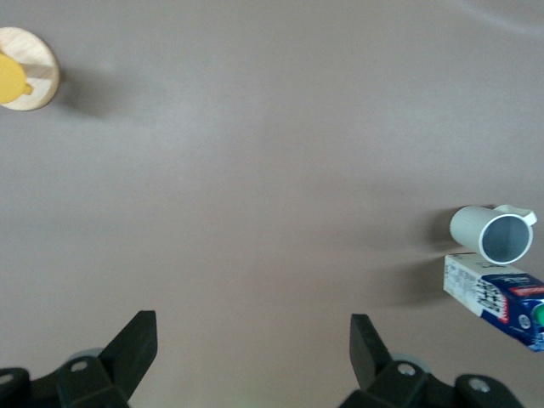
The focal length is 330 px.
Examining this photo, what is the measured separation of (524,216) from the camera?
533 mm

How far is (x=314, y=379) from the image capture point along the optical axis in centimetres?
66.6

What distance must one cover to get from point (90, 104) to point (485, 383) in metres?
0.653

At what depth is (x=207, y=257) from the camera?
620mm

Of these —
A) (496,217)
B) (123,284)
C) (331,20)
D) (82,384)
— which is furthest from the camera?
(123,284)

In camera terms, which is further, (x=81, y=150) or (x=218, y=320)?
(x=218, y=320)

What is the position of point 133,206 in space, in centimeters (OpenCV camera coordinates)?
(-26.0, -0.1, 60.4)

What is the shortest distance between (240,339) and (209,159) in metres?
0.356

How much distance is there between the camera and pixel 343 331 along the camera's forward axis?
25.49 inches

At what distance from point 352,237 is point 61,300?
57.3 cm

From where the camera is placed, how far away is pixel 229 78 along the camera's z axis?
1.850 feet

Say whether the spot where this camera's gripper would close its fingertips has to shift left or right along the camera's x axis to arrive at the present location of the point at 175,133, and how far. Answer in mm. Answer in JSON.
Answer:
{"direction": "left", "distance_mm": 165}

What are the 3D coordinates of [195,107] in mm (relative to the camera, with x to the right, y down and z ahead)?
(-139, -174, 573)

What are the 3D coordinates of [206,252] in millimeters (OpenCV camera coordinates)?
(-129, 83, 618)

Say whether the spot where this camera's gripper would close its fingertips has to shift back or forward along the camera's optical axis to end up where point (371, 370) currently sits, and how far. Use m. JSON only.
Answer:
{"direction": "back", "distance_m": 0.047}

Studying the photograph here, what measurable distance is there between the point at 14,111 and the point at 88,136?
13.3cm

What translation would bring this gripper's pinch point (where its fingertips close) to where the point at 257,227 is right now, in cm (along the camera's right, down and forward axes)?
(-2.2, -2.6, 44.6)

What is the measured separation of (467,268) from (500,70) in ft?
1.133

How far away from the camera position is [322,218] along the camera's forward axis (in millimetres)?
608

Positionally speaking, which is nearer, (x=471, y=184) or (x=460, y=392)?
(x=460, y=392)

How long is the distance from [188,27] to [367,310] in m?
0.606

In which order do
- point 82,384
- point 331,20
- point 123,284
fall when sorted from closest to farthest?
1. point 82,384
2. point 331,20
3. point 123,284

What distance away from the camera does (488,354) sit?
658 millimetres

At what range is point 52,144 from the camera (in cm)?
58.2

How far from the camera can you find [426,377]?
0.102 metres

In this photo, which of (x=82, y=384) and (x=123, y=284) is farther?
(x=123, y=284)

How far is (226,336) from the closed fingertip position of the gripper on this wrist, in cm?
52.8
